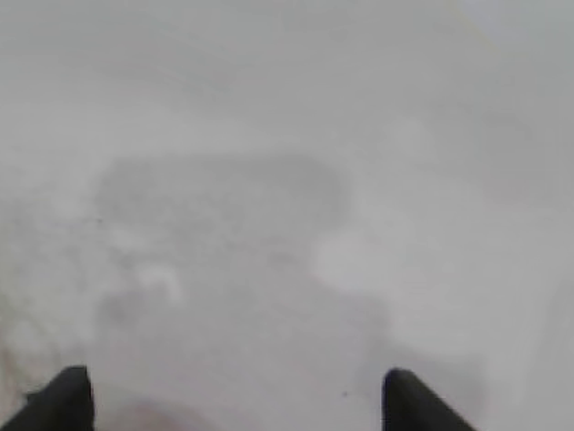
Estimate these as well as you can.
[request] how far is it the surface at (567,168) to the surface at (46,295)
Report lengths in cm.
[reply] ~18.8 centimetres
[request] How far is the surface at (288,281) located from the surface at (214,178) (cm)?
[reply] Straight line: 4.5 centimetres.
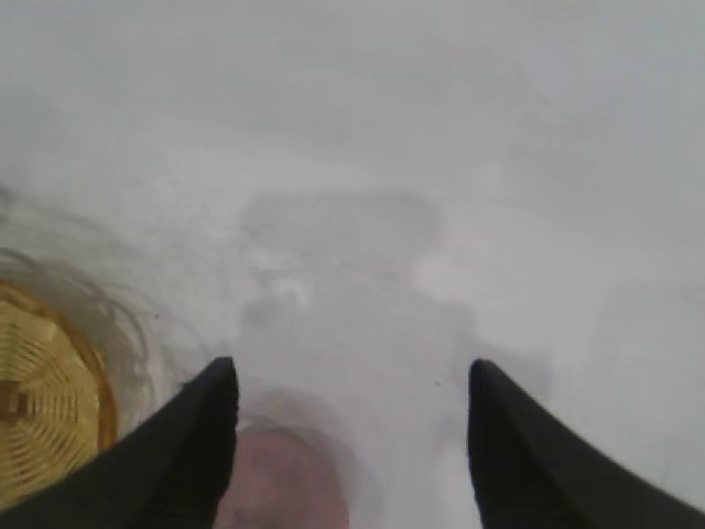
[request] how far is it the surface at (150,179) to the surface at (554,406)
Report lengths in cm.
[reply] ~20.2 centimetres
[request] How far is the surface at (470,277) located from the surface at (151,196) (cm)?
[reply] Straight line: 14.4 centimetres.
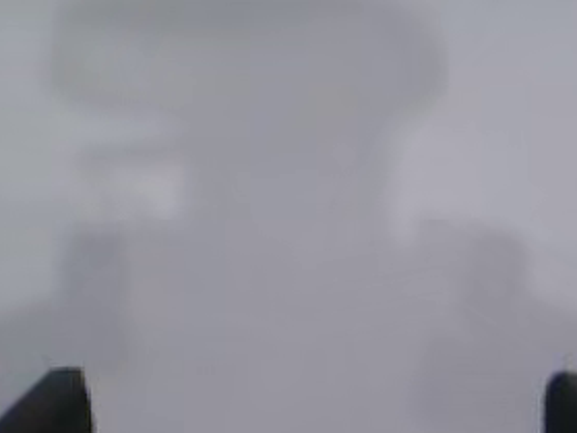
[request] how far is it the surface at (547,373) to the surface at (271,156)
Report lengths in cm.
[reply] ~8.0 centimetres
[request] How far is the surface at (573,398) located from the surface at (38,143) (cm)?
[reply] Straight line: 15.4 centimetres.
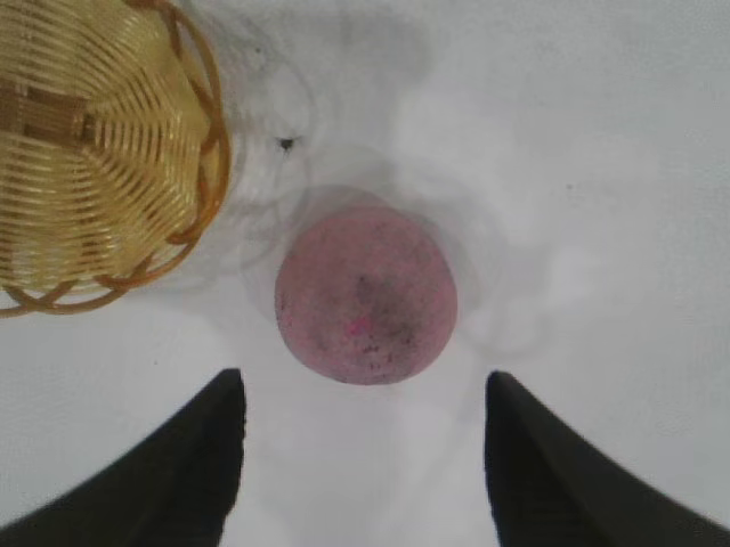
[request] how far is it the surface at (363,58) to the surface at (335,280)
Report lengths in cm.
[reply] ~8.2 centimetres
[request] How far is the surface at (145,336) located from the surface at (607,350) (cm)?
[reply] Straight line: 18.6 centimetres.
